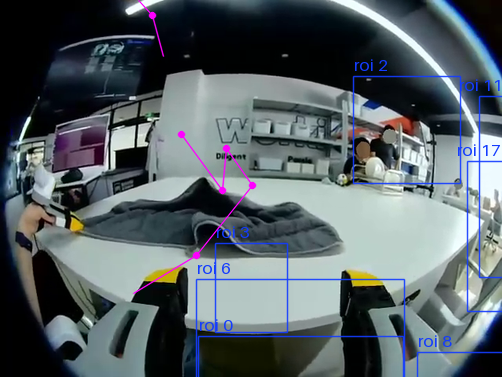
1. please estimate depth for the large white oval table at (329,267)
0.24 m
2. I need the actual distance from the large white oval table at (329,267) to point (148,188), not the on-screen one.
0.93 m
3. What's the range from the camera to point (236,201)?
0.43 m
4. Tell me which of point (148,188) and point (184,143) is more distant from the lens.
point (184,143)
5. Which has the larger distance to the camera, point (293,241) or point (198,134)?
point (198,134)
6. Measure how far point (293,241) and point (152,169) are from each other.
2.83 m
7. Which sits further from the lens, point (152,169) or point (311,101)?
point (311,101)
